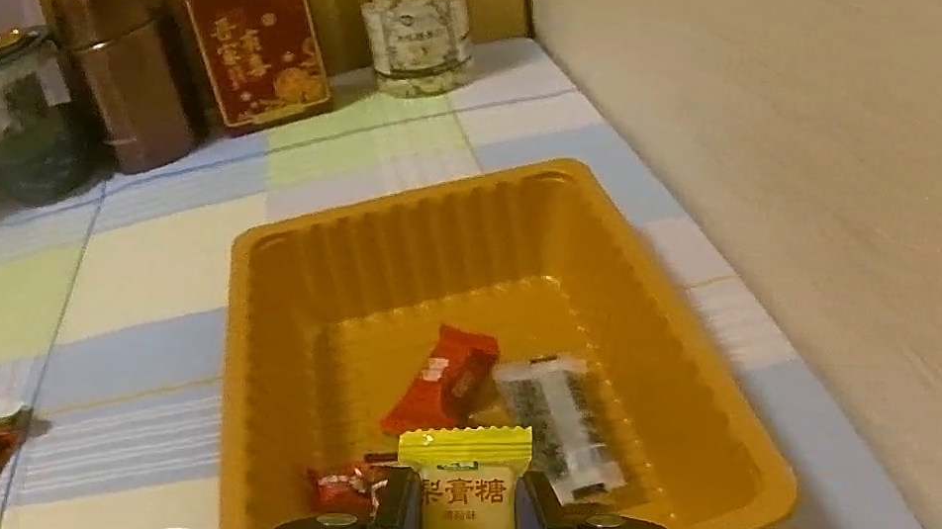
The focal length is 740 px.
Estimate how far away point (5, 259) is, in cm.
58.5
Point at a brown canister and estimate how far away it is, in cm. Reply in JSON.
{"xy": [114, 22], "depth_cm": 57.7}
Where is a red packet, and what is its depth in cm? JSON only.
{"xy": [438, 396], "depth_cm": 35.7}
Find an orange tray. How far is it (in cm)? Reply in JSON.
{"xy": [339, 299], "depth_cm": 44.4}
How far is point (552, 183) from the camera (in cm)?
43.3
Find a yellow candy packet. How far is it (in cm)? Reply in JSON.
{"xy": [471, 468], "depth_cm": 13.8}
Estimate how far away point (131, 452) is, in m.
0.394
